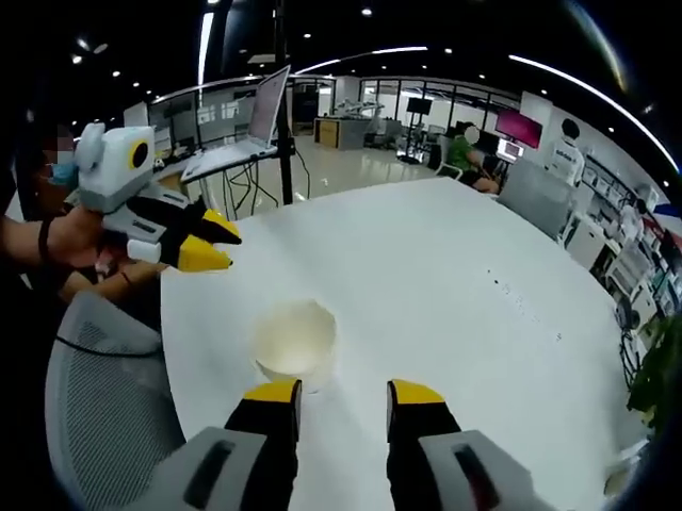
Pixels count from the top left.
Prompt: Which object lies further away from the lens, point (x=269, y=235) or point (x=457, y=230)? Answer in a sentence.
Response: Point (x=457, y=230) is the more distant one.

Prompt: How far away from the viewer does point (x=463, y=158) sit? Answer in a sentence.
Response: Its depth is about 70.4 inches.

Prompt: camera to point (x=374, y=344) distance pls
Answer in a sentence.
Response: It's roughly 11.4 inches from the lens.

